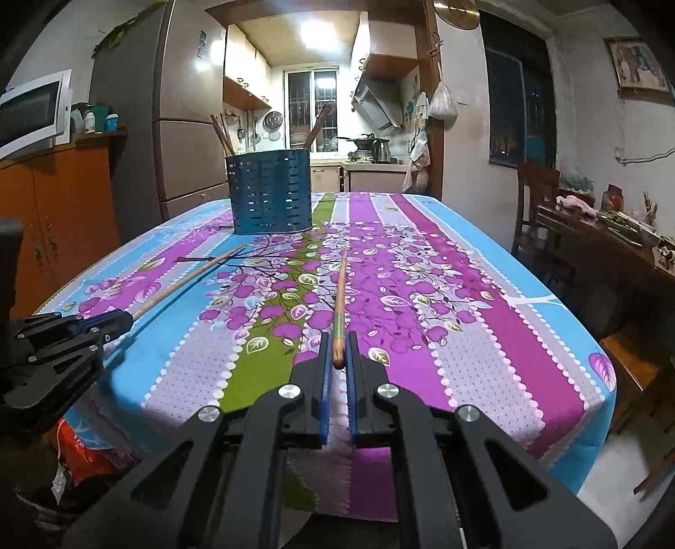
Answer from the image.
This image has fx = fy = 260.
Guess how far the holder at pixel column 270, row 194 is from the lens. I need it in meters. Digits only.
0.40
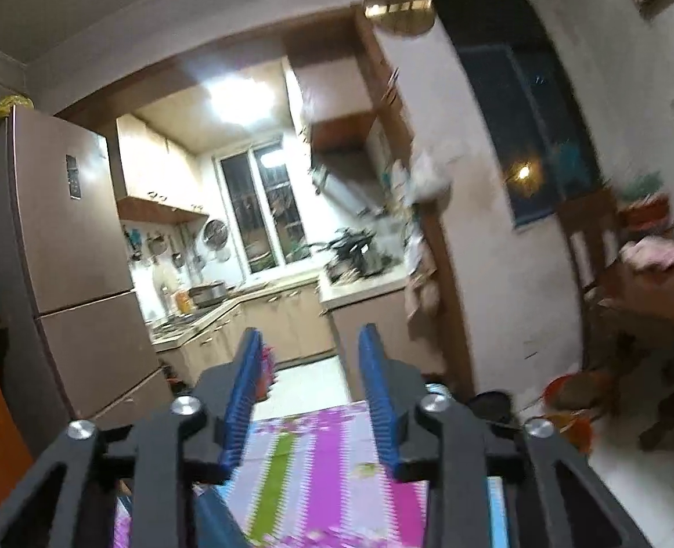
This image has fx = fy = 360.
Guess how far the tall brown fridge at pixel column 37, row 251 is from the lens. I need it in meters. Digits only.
0.79
